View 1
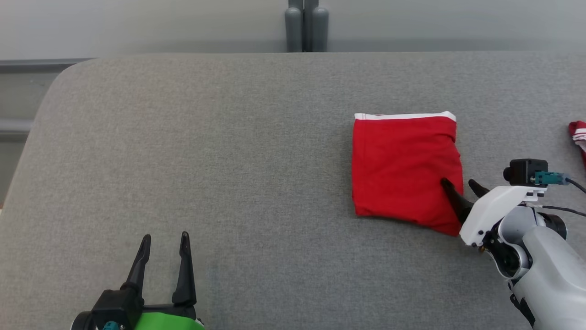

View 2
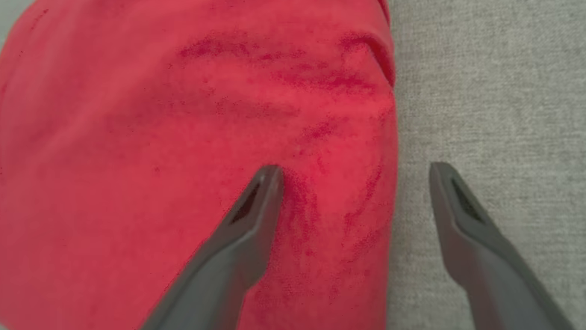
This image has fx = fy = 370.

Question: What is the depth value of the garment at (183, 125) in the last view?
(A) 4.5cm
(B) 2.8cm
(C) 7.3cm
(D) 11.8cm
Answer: D

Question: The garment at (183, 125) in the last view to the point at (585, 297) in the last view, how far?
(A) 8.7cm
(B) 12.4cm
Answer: B

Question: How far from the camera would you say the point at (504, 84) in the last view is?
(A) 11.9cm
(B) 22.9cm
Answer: A

